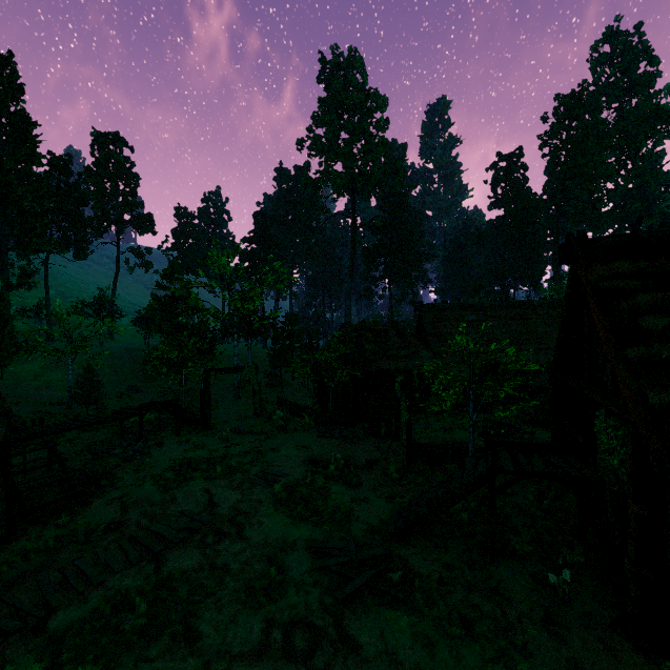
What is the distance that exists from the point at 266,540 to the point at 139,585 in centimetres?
303

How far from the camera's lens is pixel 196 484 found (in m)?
12.2

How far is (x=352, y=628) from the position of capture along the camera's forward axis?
644 cm

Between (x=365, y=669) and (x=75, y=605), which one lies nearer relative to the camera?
(x=365, y=669)

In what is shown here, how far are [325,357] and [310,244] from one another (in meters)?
50.0

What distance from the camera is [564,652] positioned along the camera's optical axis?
5878 mm

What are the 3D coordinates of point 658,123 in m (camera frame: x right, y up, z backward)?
(48.22, 31.53, -50.22)

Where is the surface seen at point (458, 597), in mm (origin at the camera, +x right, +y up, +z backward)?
(2523, -5404, -6940)

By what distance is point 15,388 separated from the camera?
29.5 m

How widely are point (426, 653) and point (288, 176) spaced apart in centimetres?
7115

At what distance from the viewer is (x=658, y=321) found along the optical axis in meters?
6.82

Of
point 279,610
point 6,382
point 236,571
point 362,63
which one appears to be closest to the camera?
point 279,610

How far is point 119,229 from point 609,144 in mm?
74213

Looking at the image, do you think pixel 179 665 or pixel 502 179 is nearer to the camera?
pixel 179 665

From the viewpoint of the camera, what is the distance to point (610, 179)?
52437 millimetres

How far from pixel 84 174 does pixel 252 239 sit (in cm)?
2481

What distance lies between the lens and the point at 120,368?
126ft

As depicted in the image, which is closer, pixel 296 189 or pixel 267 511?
pixel 267 511

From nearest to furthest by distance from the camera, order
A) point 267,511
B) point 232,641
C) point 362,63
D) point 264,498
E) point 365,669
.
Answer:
point 365,669 → point 232,641 → point 267,511 → point 264,498 → point 362,63

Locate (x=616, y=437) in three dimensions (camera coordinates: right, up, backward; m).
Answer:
(6.19, -2.24, -7.42)

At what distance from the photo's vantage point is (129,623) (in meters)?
6.38

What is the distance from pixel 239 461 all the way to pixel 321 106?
60.0 meters

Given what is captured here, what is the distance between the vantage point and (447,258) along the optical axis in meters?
67.0
